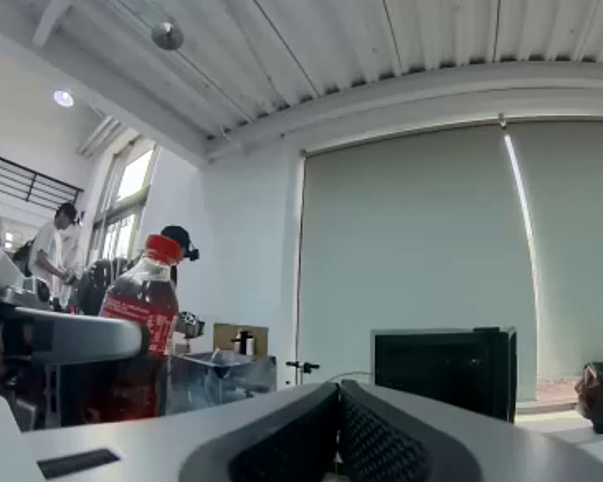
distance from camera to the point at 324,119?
212.9 cm

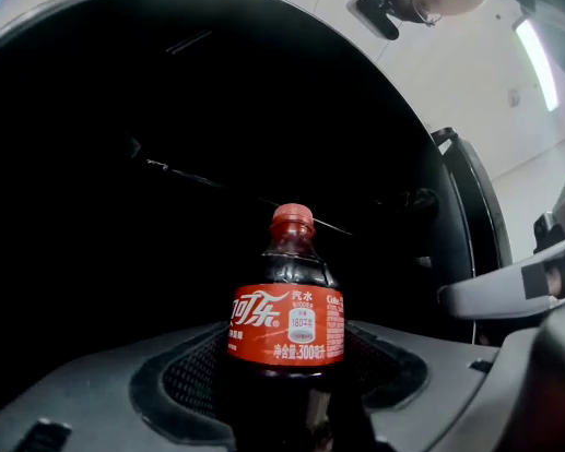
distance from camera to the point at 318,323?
8.5 cm

